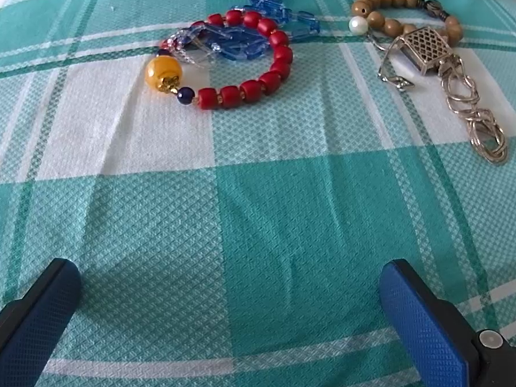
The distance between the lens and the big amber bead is 152 millimetres.
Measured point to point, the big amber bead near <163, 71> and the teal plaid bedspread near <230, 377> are 124 millimetres apart.
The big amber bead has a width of 16 millimetres.
